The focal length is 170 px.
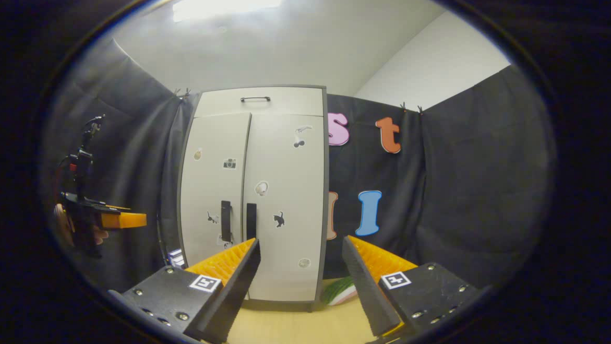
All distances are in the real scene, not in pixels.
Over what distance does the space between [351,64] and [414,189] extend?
7.583ft

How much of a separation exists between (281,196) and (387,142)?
2.707 feet

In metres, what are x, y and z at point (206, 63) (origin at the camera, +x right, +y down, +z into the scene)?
(-1.490, -1.873, 1.681)

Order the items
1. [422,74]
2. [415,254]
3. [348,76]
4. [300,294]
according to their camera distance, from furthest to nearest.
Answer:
1. [348,76]
2. [422,74]
3. [415,254]
4. [300,294]

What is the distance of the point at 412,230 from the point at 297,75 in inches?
109.16

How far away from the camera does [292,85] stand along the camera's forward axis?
60.1cm

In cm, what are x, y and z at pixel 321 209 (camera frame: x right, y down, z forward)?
(5.0, 12.9, 49.9)

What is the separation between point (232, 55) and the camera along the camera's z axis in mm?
1656

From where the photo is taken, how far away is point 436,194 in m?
0.84

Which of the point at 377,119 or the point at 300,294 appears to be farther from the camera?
the point at 377,119

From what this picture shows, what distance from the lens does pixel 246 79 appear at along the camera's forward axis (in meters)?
2.25

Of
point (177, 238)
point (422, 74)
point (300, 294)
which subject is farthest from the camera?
point (422, 74)

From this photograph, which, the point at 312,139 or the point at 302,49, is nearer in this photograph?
the point at 312,139

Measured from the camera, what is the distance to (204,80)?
204.1cm

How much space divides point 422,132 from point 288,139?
1.10 meters

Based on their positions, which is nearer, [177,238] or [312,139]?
[312,139]

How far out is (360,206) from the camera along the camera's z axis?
2.903 ft

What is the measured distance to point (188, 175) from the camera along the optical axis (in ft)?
1.51

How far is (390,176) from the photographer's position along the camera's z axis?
936mm

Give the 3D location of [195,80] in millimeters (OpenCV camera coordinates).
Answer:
(-1856, -1787, 1973)

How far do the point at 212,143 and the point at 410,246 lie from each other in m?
1.34

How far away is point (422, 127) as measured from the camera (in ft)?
3.37

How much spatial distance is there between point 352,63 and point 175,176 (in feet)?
9.03
